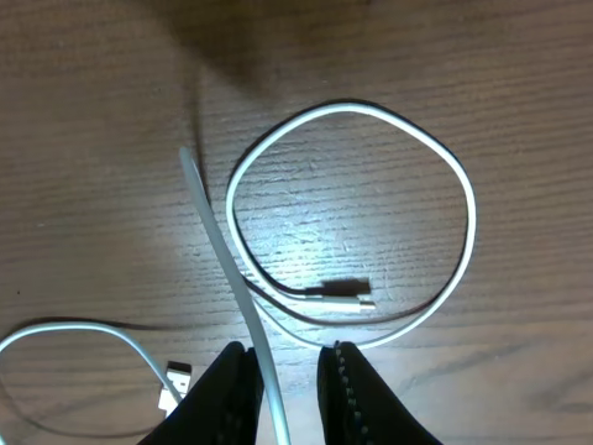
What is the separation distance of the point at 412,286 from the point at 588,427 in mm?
157

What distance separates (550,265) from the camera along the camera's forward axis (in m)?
0.18

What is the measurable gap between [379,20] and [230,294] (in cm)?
12.8

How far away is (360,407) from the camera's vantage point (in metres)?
0.07

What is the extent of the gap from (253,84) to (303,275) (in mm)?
84

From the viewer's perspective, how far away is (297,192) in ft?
0.54

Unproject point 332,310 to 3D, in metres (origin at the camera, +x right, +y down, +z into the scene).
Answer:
(0.017, 0.042, 0.191)

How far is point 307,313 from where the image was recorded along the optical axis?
19.1 cm

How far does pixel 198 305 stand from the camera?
7.36 inches

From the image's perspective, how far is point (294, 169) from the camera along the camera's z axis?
0.16 meters

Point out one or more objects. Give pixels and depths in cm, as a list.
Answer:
- small plug (351, 293): 18.7 cm
- flat plug (177, 370): 20.4 cm

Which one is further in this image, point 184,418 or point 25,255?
point 25,255

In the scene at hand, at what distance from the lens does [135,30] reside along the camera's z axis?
0.446 feet

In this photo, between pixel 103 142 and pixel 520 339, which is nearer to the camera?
pixel 103 142

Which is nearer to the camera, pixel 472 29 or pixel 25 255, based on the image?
pixel 472 29

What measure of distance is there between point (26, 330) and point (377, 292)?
0.550 ft

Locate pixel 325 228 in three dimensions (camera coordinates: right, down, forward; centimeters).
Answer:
(1.2, 0.2, 17.2)

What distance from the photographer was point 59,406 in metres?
0.21
